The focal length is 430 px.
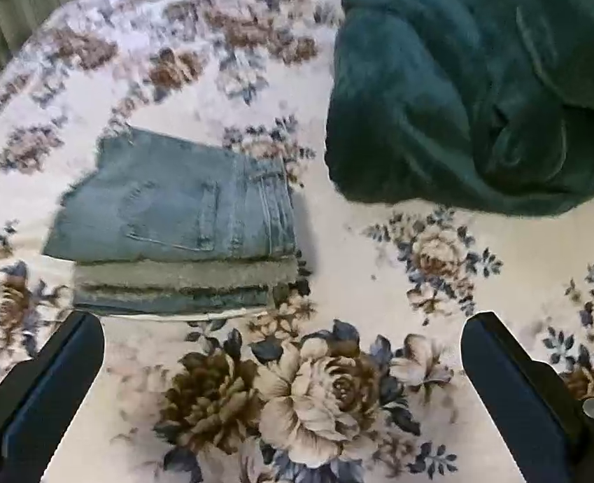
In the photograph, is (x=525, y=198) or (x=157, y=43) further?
(x=157, y=43)

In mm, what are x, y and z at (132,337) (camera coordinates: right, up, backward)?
(-246, -150, -611)

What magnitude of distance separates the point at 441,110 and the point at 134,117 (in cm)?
66.1

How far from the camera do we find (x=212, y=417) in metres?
0.557

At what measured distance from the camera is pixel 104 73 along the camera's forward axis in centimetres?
101.7

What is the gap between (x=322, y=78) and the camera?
0.957 metres

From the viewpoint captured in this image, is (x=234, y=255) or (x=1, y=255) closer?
(x=234, y=255)

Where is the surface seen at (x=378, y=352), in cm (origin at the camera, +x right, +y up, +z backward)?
(12.0, -16.5, -61.5)

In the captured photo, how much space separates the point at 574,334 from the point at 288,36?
0.980 meters

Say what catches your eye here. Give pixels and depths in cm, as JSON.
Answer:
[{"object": "dark green blanket", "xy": [494, 101], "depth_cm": 66.3}]

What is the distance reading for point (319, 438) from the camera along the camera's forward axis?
544 mm

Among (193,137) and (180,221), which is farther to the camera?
(193,137)

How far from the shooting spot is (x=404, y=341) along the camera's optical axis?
2.044ft

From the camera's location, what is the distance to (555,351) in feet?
1.961

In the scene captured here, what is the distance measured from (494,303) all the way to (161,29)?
1.146 meters

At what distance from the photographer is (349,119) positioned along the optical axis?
2.368ft

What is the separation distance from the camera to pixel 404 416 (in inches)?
21.91

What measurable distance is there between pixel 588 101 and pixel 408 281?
461 mm
